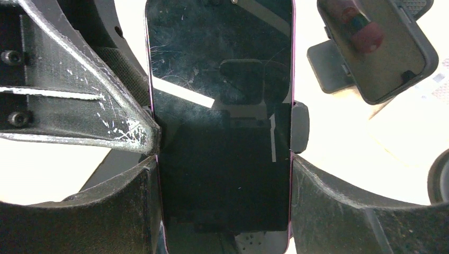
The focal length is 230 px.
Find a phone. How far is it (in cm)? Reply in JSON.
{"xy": [387, 50], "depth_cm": 20.6}
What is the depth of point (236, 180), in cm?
11.7
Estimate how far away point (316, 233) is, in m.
0.092
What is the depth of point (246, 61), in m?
0.107
